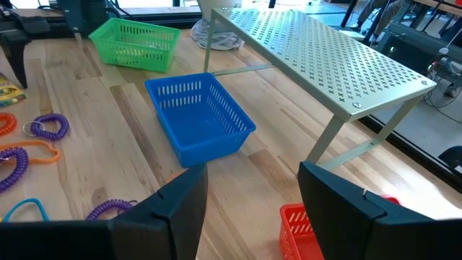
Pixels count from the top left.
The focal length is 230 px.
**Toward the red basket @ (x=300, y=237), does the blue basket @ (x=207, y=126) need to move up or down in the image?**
down

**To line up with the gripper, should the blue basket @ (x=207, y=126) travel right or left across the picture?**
right

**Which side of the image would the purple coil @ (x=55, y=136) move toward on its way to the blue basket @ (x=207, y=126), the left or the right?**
right

